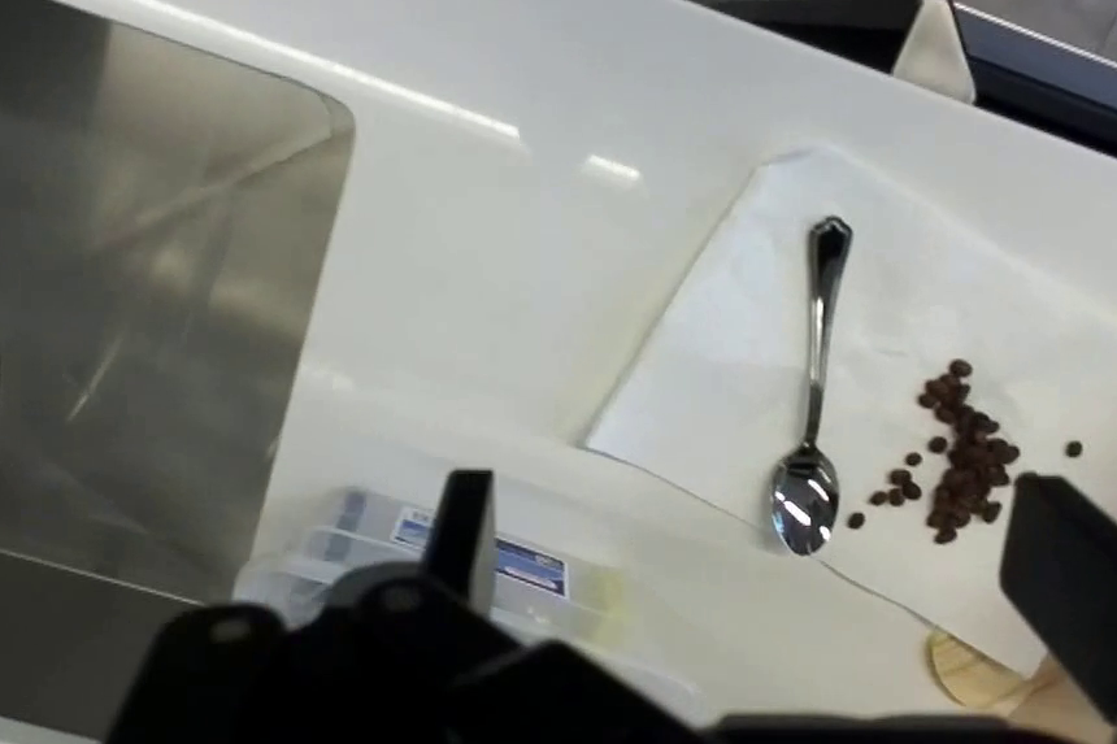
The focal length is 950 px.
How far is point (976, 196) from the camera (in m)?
0.43
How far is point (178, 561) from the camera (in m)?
0.51
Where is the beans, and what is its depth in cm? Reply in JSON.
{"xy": [972, 457], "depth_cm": 47.4}
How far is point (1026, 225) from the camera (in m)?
0.44
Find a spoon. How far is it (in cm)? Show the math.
Pixel: (822, 326)
Opposite edges: (801, 555), (817, 224)
Size in the image = sqrt((817 - 801)^2 + (555 - 224)^2) = 331 px
True size: about 16.7 cm
Depth = focal length * true size / size in the image = 950 * 16.7 / 331 = 47.9 cm
